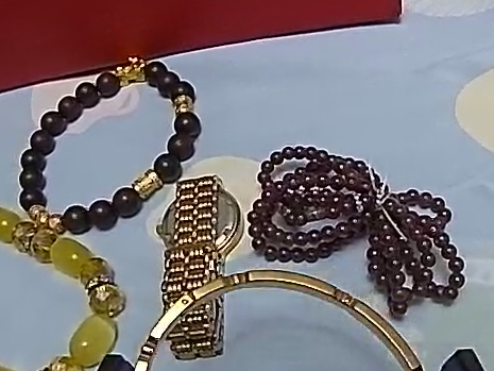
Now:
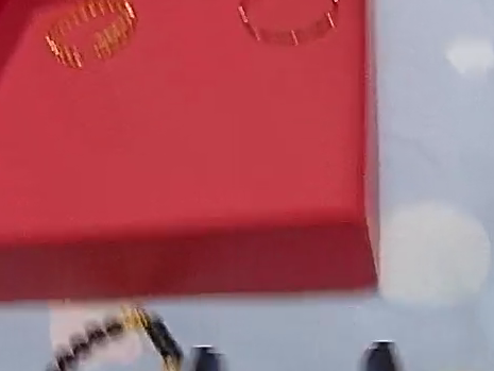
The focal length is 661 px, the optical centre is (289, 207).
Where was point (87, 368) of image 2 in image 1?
[76, 127]
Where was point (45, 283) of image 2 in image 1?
[27, 44]
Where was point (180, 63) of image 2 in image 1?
out of view
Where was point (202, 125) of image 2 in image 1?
out of view
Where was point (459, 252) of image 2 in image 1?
out of view
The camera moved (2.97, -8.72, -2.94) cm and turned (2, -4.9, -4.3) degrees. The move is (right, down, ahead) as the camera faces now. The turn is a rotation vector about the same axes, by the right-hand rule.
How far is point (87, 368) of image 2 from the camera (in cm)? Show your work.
In image 1: (76, 127)
Lens distortion: too large to triangulate
Depth ≈ 24.7 cm
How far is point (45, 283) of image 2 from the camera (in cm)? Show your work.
In image 1: (27, 44)
Lens distortion: too large to triangulate
Depth ≈ 25.4 cm
